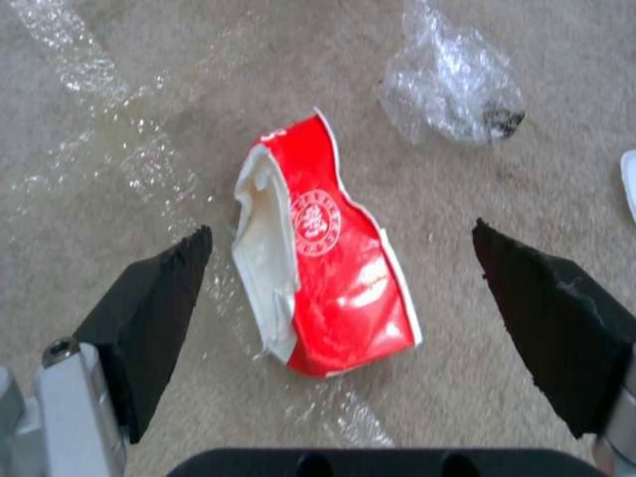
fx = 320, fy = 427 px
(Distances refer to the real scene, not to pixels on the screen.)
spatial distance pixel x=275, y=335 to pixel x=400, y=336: 81 mm.
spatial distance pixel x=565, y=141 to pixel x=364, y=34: 226 mm.
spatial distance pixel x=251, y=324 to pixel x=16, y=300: 159 mm.
